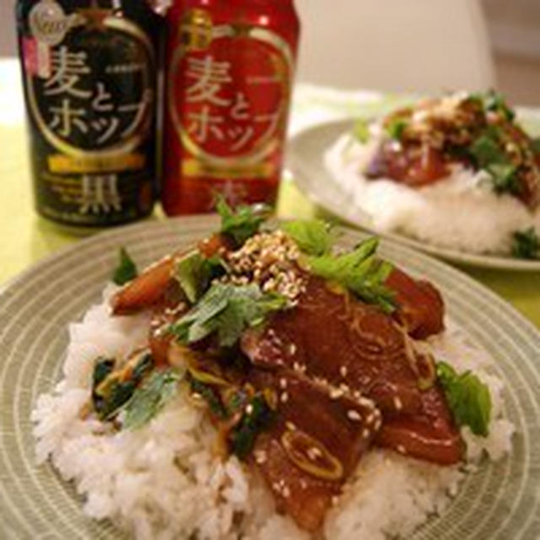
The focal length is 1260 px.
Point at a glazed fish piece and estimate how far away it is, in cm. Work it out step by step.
Position in the image: (360, 366)
Edge pixels: (281, 312), (460, 439)
Size in pixels = sqrt((460 - 281)^2 + (439 - 312)^2) = 219 px
True size ≈ 7.7 cm
Distance = focal length * true size / size in pixels = 1260 * 7.7 / 219 = 44.3 cm
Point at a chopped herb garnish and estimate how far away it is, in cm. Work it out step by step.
Position in the image: (226, 313)
Edge pixels: (171, 332), (281, 295)
Size in pixels = sqrt((281 - 171)^2 + (332 - 295)^2) = 116 px
True size ≈ 4.1 cm
Distance = focal length * true size / size in pixels = 1260 * 4.1 / 116 = 44.5 cm
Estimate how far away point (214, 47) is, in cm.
56.4
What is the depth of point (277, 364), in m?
0.432
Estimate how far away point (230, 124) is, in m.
0.585
